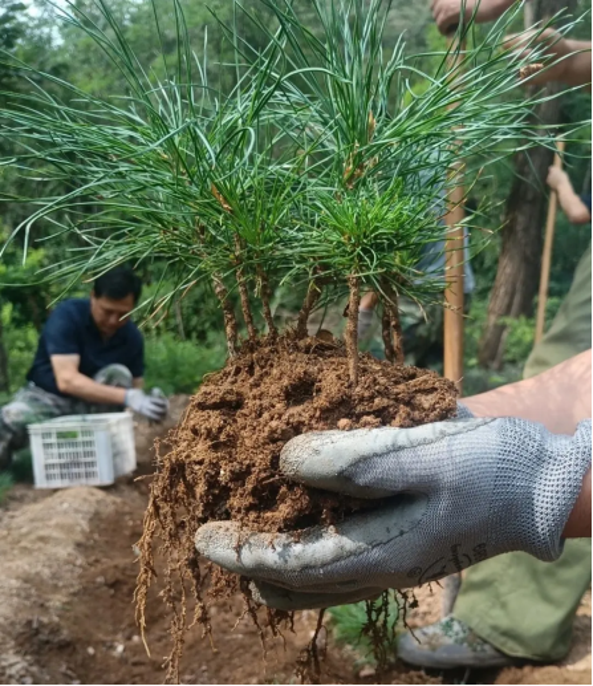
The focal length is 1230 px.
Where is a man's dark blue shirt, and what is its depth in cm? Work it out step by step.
Pixel: (84, 345)
Edge pixels: (37, 348), (143, 344)
Apparent span = sqrt((143 - 37)**2 + (348 - 344)**2) = 106 px
Real span ~ 41.7 cm
Distance from the camera = focal length * real span / apparent span = 1230 * 41.7 / 106 = 483.9 cm
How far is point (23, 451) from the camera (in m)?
5.222
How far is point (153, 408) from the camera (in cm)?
510.8
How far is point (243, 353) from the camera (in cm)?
237.6
